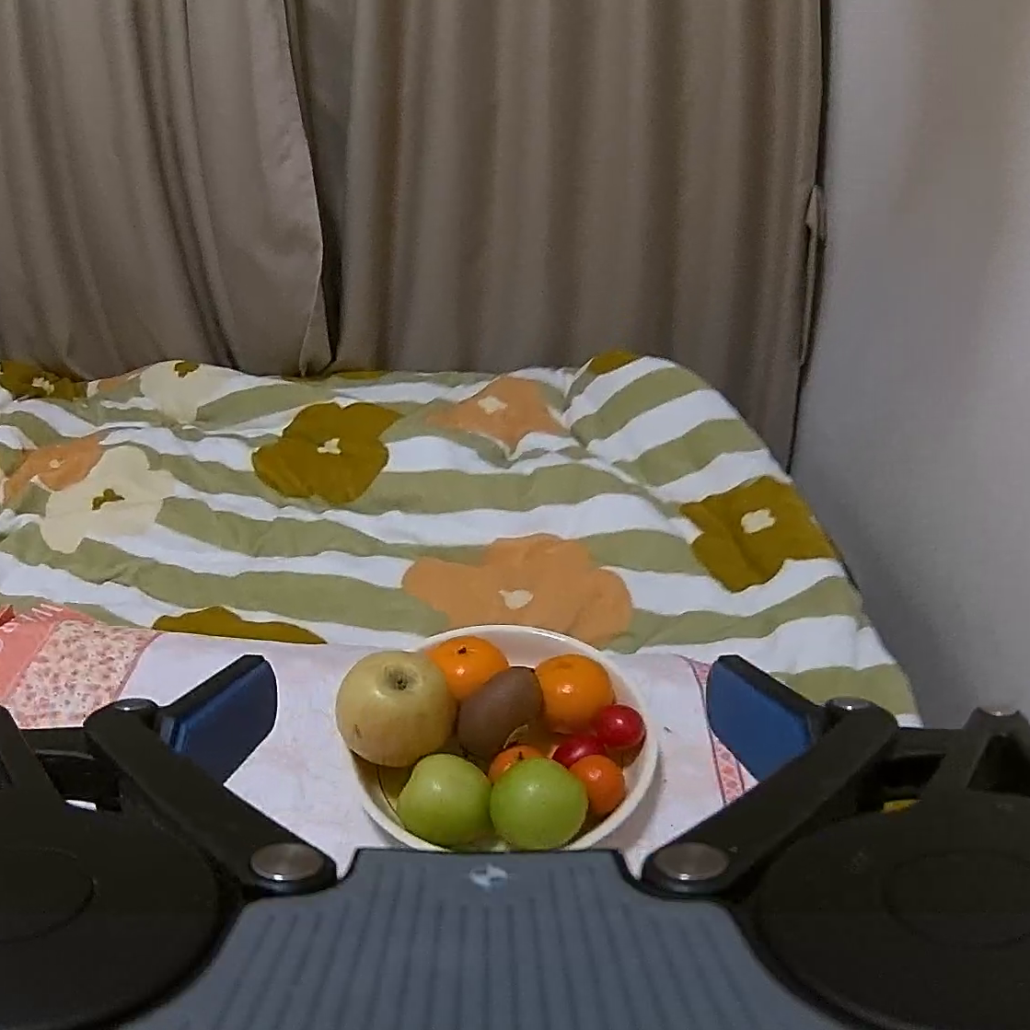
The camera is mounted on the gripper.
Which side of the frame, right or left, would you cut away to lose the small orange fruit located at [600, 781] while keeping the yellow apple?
right
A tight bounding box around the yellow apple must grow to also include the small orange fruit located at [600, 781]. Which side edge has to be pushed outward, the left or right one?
right
